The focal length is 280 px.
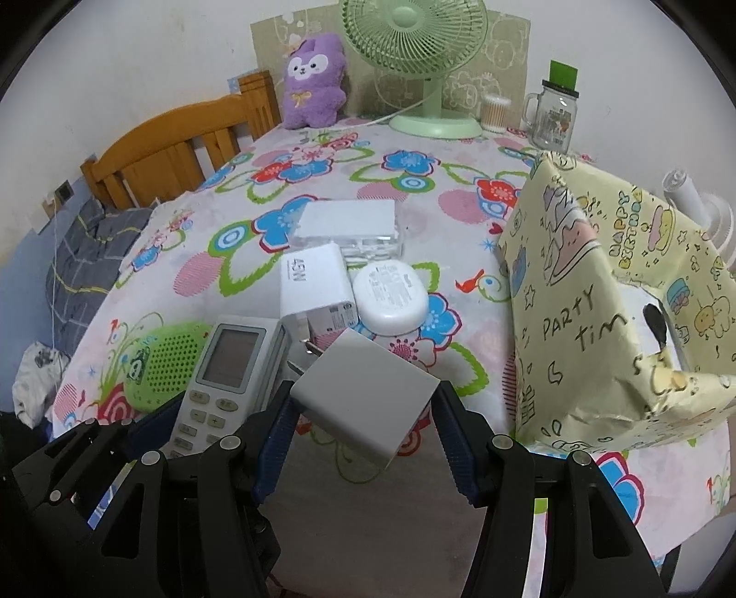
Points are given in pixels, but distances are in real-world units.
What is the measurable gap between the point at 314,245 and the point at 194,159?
0.768 m

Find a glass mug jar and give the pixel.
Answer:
[552,115]

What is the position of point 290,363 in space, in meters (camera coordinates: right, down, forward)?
(-0.046, 0.029, 0.168)

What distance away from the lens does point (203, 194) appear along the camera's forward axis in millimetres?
340

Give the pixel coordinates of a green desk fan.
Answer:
(414, 51)

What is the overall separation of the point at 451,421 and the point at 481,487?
0.029 metres

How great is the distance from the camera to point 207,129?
1.781 ft

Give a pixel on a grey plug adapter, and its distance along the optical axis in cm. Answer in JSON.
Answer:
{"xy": [366, 396], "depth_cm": 10.1}

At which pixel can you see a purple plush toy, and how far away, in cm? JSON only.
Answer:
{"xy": [313, 83], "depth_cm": 40.0}

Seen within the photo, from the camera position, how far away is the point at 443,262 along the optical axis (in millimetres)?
215

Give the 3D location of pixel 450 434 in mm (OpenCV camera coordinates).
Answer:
(29, 41, 89)

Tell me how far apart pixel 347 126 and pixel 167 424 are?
1.796 ft

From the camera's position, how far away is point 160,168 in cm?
63.9

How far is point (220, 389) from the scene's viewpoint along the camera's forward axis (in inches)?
5.16

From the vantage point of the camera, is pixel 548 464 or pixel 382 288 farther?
pixel 382 288

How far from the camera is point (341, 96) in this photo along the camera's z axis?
432mm

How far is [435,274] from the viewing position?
0.681 feet

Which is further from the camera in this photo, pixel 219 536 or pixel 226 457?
pixel 226 457

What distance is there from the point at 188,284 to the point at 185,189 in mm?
745

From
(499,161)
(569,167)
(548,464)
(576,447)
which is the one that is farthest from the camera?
(499,161)

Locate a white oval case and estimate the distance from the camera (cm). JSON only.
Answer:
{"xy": [391, 295], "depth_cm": 17.2}

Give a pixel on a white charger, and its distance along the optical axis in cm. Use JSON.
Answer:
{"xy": [318, 288], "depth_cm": 17.1}

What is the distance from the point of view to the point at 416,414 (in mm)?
96
